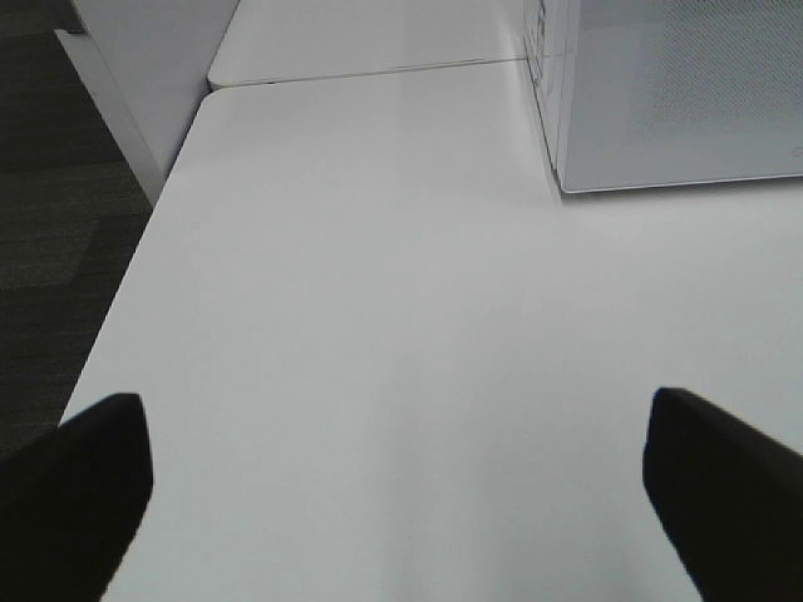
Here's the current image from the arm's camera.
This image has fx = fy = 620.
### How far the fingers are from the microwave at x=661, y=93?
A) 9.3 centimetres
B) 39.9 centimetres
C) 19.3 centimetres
B

